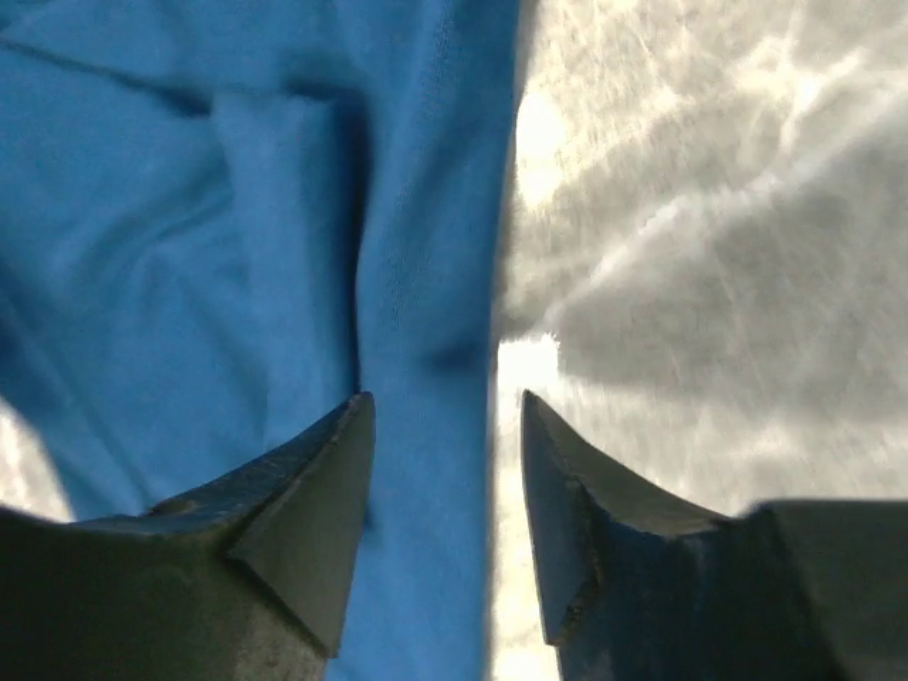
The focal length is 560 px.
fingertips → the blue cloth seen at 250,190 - 8 centimetres
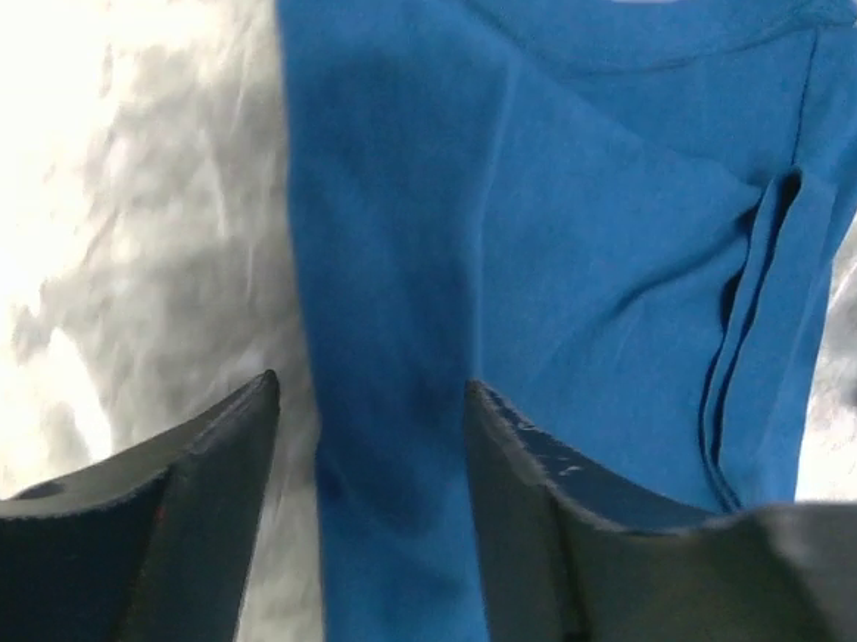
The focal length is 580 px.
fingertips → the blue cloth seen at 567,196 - 9 centimetres
